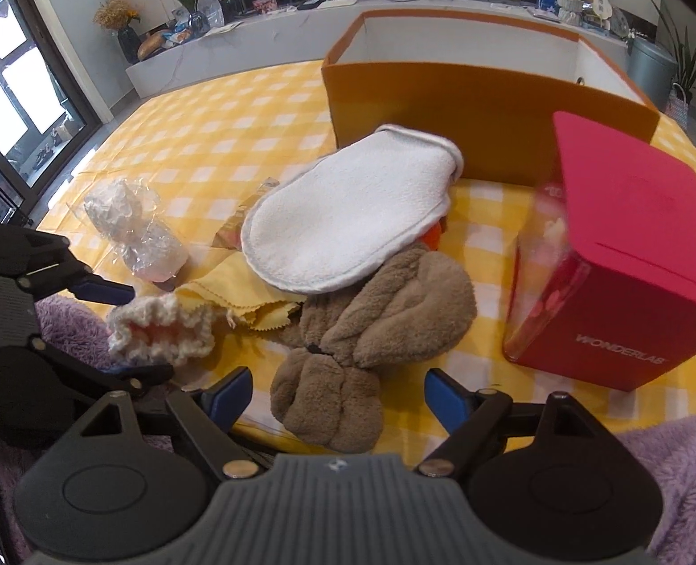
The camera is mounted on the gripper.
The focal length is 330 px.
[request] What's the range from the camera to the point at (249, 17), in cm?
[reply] Depth: 143.3 cm.
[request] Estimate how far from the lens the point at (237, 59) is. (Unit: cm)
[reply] 155.8 cm, roughly.
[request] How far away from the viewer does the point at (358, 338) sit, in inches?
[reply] Somewhere near 6.0 in.
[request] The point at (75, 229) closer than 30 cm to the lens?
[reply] no
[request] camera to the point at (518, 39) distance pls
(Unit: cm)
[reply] I'd estimate 29.0 cm.
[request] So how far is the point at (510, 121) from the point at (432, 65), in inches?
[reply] I'd say 3.0 in.
